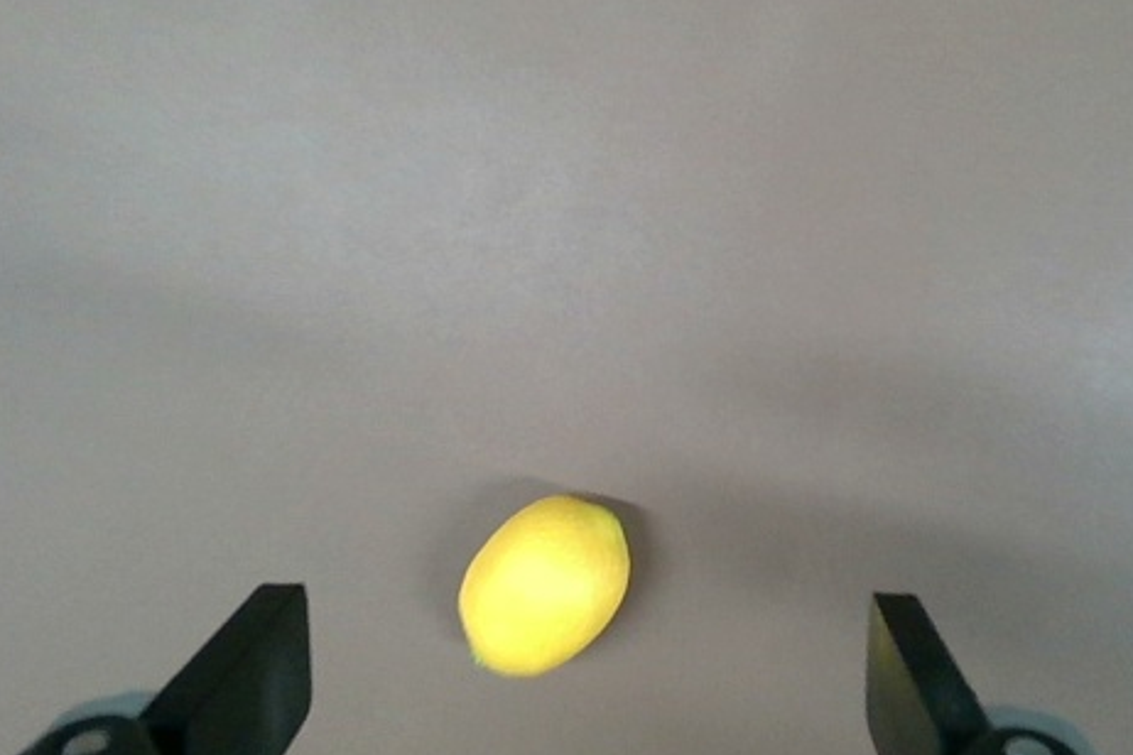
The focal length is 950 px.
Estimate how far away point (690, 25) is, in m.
0.436
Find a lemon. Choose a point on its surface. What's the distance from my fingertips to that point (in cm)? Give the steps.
Where the fingertips would meet: pixel (590, 639), depth ≈ 16.4 cm
Lemon: pixel (540, 589), depth ≈ 41.2 cm
Ahead = object depth − fingertip depth = 41.2 − 16.4 = 24.8 cm
Right of the fingertips ≈ -3.7 cm
Down from the fingertips ≈ 7.2 cm
Total distance = √(ahead² + right² + down²) = √(24.8² + (-3.7)² + 7.2²) = 26.1 cm
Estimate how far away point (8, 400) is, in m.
0.440
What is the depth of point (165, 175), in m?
0.440
